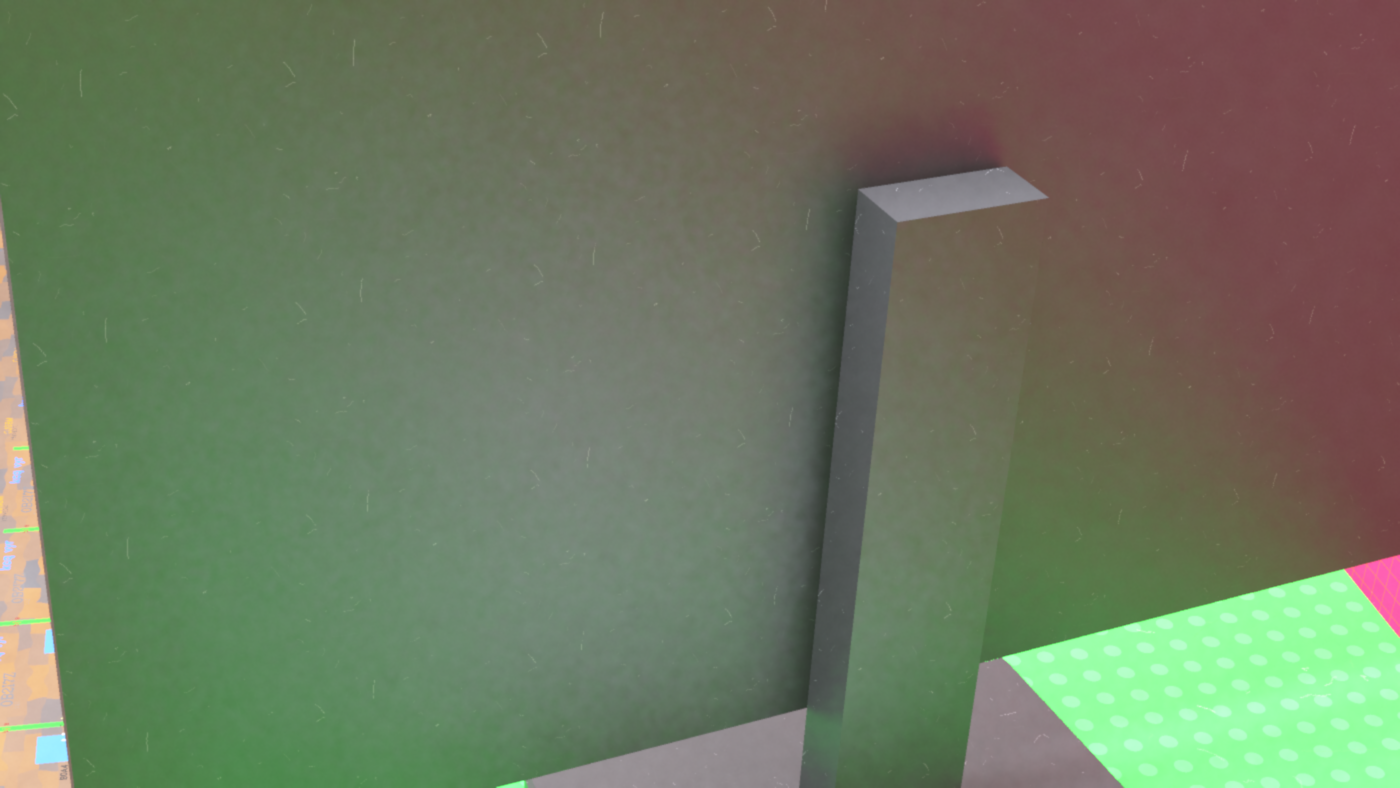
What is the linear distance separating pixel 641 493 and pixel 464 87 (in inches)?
6.33

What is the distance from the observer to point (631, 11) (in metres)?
0.605

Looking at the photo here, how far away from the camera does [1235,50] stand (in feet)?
2.327

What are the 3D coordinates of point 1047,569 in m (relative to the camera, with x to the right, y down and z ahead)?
(0.130, 0.066, 0.794)

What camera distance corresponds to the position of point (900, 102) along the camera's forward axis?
661mm

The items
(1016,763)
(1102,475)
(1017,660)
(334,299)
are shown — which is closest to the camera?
(334,299)

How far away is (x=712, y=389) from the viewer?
0.684 metres

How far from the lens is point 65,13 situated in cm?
53.6

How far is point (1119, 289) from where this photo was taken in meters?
0.740

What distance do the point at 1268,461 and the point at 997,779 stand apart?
0.164 m

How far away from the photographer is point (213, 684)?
0.656 m

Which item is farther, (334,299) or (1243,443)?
(1243,443)

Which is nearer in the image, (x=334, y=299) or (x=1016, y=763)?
(x=334, y=299)

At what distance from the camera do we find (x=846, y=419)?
2.308 ft

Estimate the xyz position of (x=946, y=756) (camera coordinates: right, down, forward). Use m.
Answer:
(0.091, 0.133, 0.780)

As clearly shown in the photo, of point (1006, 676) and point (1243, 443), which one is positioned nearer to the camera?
point (1243, 443)

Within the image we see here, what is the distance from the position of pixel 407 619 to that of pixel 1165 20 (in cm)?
31.2

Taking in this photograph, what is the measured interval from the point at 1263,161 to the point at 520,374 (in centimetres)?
27.7

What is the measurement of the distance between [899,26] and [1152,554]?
0.267m

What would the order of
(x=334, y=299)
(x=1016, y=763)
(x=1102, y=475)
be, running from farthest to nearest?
(x=1016, y=763) → (x=1102, y=475) → (x=334, y=299)

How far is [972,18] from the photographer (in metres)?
0.657

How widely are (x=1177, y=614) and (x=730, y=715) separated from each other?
0.287 metres

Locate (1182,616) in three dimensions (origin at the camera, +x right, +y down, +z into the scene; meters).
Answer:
(0.218, 0.101, 0.959)
